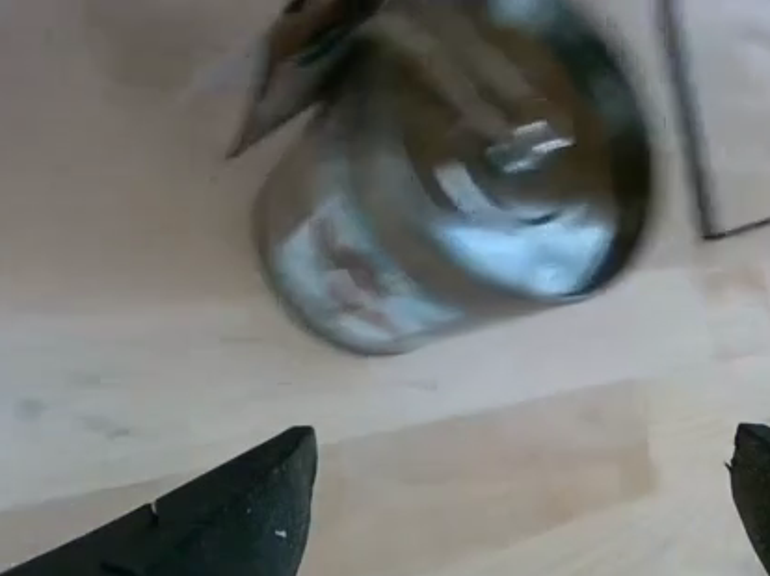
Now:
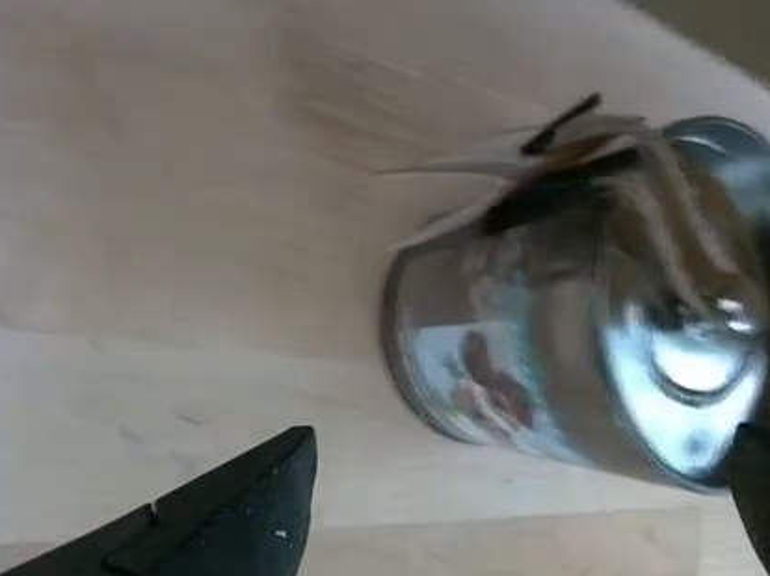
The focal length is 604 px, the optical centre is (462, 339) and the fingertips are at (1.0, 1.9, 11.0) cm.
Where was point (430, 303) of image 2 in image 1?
[282, 214]
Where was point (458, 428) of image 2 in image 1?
[350, 331]
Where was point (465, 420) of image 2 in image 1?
[349, 318]
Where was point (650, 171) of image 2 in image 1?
[404, 2]
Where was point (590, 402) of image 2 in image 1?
[424, 240]
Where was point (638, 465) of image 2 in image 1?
[506, 301]
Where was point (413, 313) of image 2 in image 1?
[274, 231]
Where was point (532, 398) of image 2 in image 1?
[376, 260]
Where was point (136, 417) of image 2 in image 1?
[40, 390]
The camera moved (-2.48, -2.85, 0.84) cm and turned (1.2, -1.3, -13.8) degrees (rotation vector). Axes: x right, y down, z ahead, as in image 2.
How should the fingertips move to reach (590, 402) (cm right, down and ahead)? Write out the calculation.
In image 1: (424, 240)
Lens distortion: small
Without the rotation = (424, 240) rotated by (-1.2, 1.3, 13.8) degrees = (461, 248)
Shift in y = 248 - 402 = -154 px
Pixels from centre = 248 - 339 = -91 px
Depth = (focal length * move down - pixels from centre * move ahead) / shift = (604 * (-2.85) - (-91) * 0.84) / (-154) = (-1721.4 - (-76.44)) / (-154) = -1644.96 / (-154) = 10.7 cm
Right of the camera = (x - centre x) * depth / focal length = (590 - 462) * 10.7 / 604 = 2.3 cm
Down from the camera = (y - centre y) * depth / focal length = (402 - 339) * 10.7 / 604 = 1.1 cm
From the fingertips = (right, down, depth) - fingertips = (2.3, 1.1, 10.7) - (1.0, 1.9, 11.0) = (1.3, -0.8, -0.3) cm
Between the fingers? yes
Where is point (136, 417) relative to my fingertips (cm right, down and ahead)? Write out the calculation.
In image 1: (40, 390)
Lens distortion: small
Without the rotation = (40, 390) rotated by (-1.2, 1.3, 13.8) degrees = (58, 303)
Shift in y = 303 - 417 = -114 px
Pixels from centre = 303 - 339 = -36 px
Depth = (focal length * move down - pixels from centre * move ahead) / shift = (604 * (-2.85) - (-36) * 0.84) / (-114) = (-1721.4 - (-30.24)) / (-114) = -1691.16 / (-114) = 14.8 cm
Right of the camera = (x - centre x) * depth / focal length = (136 - 462) * 14.8 / 604 = -8.0 cm
Down from the camera = (y - centre y) * depth / focal length = (417 - 339) * 14.8 / 604 = 1.9 cm
From the fingertips = (right, down, depth) - fingertips = (-8.0, 1.9, 14.8) - (1.0, 1.9, 11.0) = (-9.0, 0.0, 3.8) cm
Between the fingers? no
